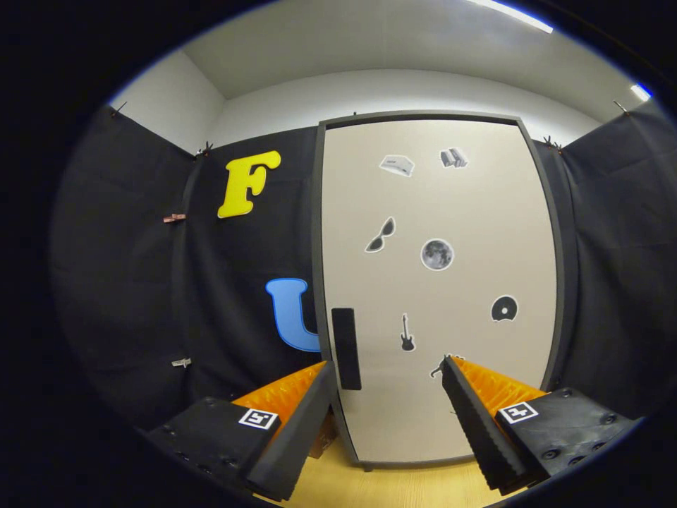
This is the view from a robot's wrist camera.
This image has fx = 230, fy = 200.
> Kindly provide the distance between the disc at pixel 504,310 and the moon at pixel 437,254. Answer in cm. Return JSON.
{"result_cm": 13.3}
> How far do you reckon the guitar at pixel 406,336 is from the cabinet door at pixel 451,212, in cm? Return JSON.
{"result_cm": 20.8}
> How much distance separates the camera from pixel 446,273, in cm? Return JSON.
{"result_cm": 28.0}
